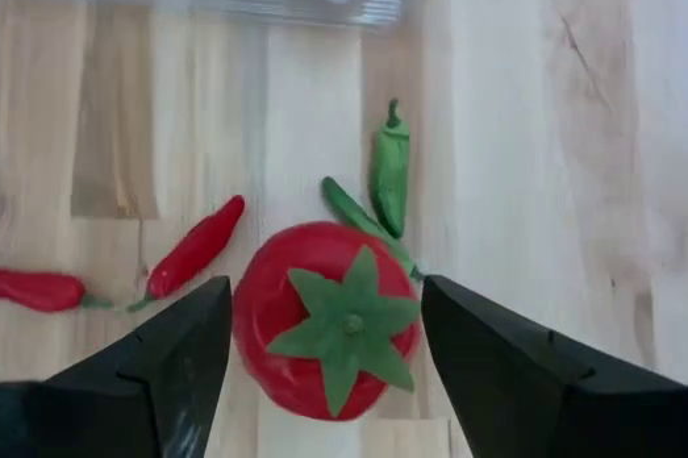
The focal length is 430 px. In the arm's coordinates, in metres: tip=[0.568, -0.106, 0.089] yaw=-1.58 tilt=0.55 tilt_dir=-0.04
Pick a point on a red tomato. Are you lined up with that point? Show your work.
Red tomato: pixel (325, 319)
Where the gripper would land: (325, 297)
Gap right in the picture ≈ 0.000 m
Gap up in the picture ≈ -0.006 m
Picture right, in the arm's axes = (cos(yaw), sin(yaw)) = (cos(-1.58), sin(-1.58)) = (-0.009, -1.000)
Picture up, in the arm's axes = (-sin(yaw), cos(yaw)) = (1.000, -0.009)
Move = gap right * picture right + gap up * picture up = 0.000 * (-0.009, -1.000) + (-0.006) * (1.000, -0.009) = (-0.006, 0.000) m
Target = tip + move = (0.568, -0.106) + (-0.006, 0.000) = (0.562, -0.106) m
Length of the move = sqrt((-0.006)^2 + 0.000^2) = 0.006 m
Lined up (within 0.02 m)? 0.006 < 0.02, so yes
